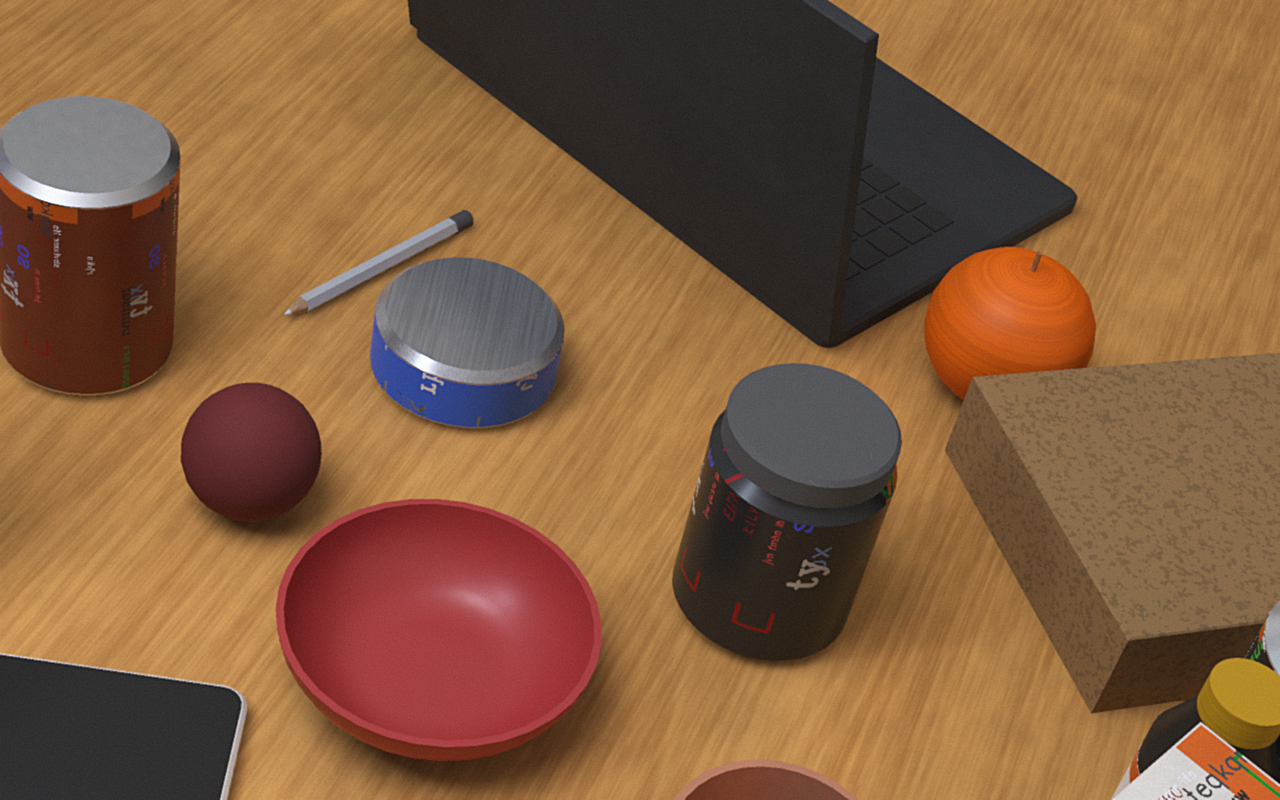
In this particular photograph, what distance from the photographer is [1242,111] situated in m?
1.250

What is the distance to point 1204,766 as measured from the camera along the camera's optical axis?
1.953 feet

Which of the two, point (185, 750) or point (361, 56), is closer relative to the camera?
point (185, 750)

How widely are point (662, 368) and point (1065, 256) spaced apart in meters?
0.255

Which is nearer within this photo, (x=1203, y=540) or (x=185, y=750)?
(x=185, y=750)

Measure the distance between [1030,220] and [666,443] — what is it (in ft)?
0.904

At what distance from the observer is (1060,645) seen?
891 mm

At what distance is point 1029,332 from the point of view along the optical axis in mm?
954

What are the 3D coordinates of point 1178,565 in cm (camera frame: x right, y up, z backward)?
(22.5, -6.9, -87.8)

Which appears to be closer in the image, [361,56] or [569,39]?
[569,39]

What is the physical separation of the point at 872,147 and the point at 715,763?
429mm

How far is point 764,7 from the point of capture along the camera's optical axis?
0.896 meters

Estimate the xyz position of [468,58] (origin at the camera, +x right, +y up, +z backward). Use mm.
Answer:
(-91, 182, -1118)

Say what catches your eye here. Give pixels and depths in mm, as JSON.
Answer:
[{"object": "ball", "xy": [251, 452], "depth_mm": 829}, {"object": "bowl", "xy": [437, 628], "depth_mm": 838}]

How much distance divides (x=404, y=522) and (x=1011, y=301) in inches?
11.89

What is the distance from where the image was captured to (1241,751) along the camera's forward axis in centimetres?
72.9

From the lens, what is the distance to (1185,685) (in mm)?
879

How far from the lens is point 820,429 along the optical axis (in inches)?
32.01
